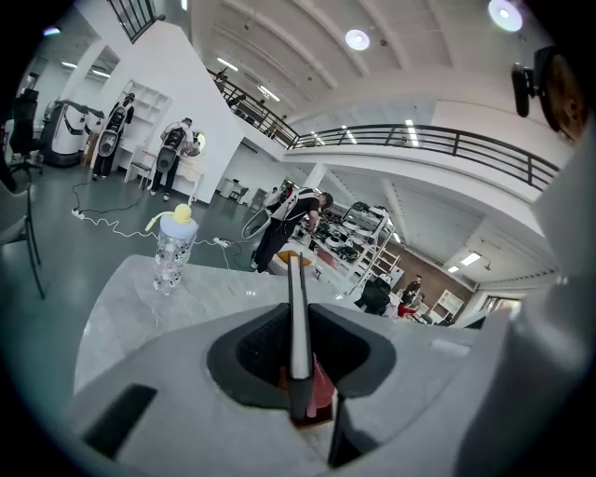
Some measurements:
Work out whether the spot at x=256, y=178 or the spot at x=233, y=231 is the more distant one.
Answer: The spot at x=256, y=178
In this picture, how far from the camera is the spot at x=203, y=143? [m]
Answer: Approx. 2.53 m
Is the spot at x=221, y=237 nearer to the camera than the spot at x=223, y=199, or the other way round?
Answer: The spot at x=221, y=237
What's the depth of the spot at x=205, y=198 in this frame? [m]
Answer: Approx. 3.18 m
distance camera the spot at x=274, y=167
[m]
Answer: Approx. 5.80 m
